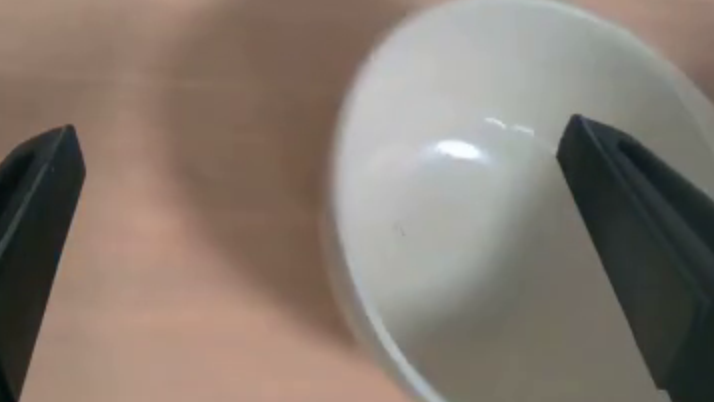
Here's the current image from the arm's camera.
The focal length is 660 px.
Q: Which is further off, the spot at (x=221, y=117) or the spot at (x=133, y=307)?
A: The spot at (x=221, y=117).
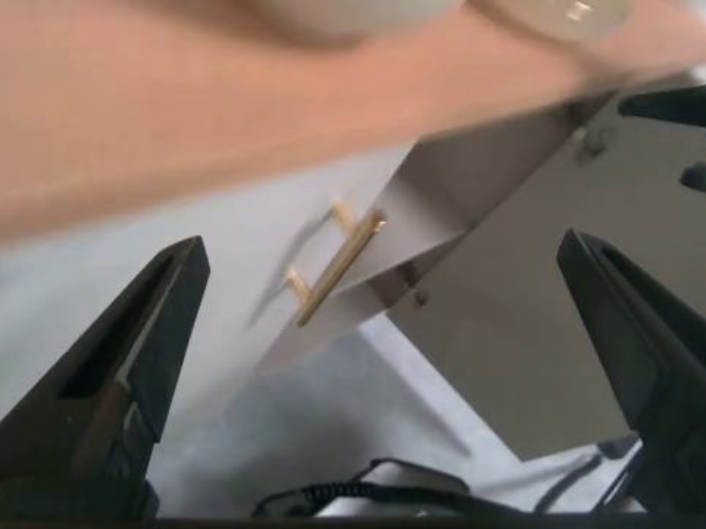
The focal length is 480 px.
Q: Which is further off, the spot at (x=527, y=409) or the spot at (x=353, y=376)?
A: The spot at (x=353, y=376).
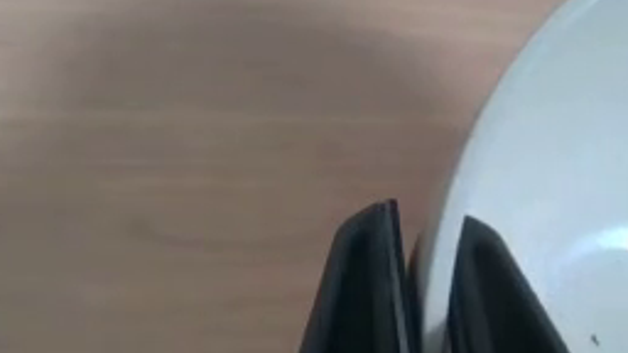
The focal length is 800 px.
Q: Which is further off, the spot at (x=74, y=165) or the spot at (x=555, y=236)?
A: The spot at (x=74, y=165).
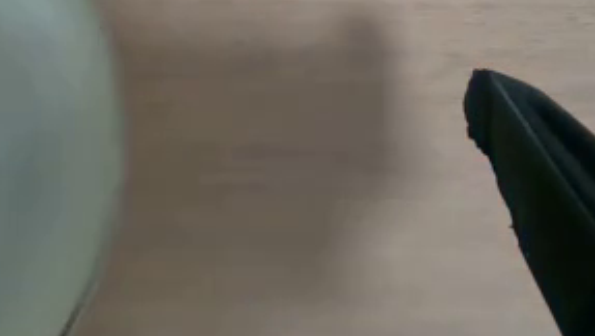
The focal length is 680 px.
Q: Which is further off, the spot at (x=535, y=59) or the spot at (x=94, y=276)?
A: The spot at (x=535, y=59).
